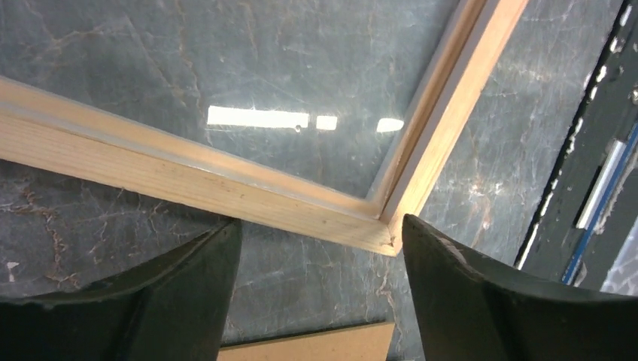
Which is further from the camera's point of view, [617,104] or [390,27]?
[617,104]

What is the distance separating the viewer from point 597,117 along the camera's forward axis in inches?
8.49

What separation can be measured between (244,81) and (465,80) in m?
0.099

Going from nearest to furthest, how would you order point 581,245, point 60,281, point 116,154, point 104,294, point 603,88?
point 104,294, point 116,154, point 60,281, point 603,88, point 581,245

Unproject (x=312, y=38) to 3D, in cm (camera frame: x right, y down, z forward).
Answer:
(-0.5, -6.0, 13.7)

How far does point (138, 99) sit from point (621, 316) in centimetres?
14.4

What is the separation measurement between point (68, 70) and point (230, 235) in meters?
0.081

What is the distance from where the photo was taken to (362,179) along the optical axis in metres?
0.168

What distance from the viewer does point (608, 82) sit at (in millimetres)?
208

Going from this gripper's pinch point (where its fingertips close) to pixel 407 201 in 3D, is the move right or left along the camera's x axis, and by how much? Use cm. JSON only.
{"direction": "right", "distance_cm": 4.3}

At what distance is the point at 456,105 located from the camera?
0.496ft

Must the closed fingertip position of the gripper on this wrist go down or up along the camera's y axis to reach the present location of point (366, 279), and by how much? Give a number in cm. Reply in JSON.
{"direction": "down", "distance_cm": 3.9}

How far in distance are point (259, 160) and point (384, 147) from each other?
0.209ft

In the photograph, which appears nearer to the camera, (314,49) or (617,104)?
(314,49)

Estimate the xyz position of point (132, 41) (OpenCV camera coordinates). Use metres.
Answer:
(-0.069, -0.050, 0.116)

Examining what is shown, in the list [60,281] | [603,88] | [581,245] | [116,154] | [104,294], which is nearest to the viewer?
[104,294]

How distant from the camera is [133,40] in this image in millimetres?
116

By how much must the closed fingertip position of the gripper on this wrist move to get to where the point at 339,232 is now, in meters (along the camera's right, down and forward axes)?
(0.009, 0.005, 0.001)

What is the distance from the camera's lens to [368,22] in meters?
0.143

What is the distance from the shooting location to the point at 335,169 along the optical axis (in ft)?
0.527

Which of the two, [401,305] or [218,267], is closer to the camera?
[218,267]

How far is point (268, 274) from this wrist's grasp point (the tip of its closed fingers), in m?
0.044

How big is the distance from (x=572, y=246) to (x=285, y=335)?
232mm

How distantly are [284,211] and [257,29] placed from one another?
0.244ft

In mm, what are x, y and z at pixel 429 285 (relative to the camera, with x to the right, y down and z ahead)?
(35, 35, 108)

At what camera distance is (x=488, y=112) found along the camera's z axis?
182 millimetres

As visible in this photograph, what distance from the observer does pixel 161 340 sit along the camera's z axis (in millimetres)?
76
